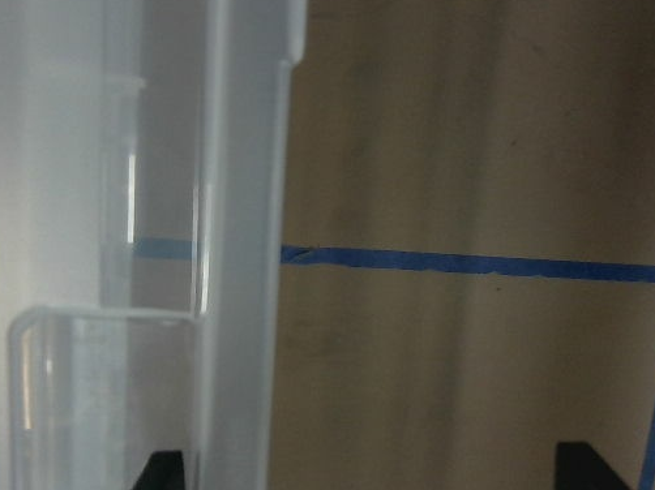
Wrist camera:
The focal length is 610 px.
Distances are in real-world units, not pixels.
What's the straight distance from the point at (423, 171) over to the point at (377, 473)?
17.3 centimeters
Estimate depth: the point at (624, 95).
31.9 centimeters
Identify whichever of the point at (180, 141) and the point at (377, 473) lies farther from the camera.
the point at (377, 473)
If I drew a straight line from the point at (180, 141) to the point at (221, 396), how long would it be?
13.1 centimeters
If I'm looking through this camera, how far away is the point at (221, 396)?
31.2 centimeters
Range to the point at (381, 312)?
32.8 centimeters
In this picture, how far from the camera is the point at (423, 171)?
31.5 centimeters
